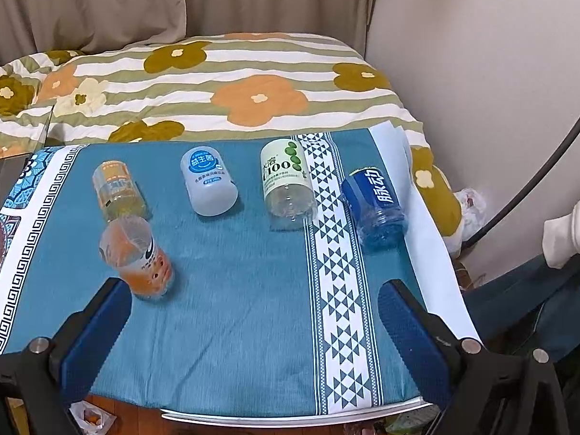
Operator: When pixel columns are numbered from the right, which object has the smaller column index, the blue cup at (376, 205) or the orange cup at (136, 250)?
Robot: the blue cup
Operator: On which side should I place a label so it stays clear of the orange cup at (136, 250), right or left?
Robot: right
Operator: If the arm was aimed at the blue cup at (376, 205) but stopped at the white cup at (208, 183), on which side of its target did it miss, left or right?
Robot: left
